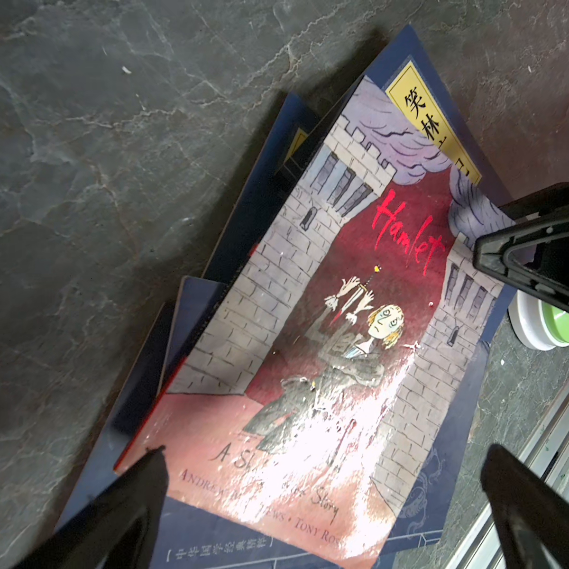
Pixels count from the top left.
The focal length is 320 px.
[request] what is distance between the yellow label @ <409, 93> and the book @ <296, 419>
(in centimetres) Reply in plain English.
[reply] The distance separating the yellow label @ <409, 93> and the book @ <296, 419> is roughly 19.3 cm.
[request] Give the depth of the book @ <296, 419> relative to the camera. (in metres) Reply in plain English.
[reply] The camera sees the book @ <296, 419> at a depth of 0.150 m.
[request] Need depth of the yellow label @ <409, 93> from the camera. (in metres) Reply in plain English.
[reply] The distance between the lens and the yellow label @ <409, 93> is 0.203 m.
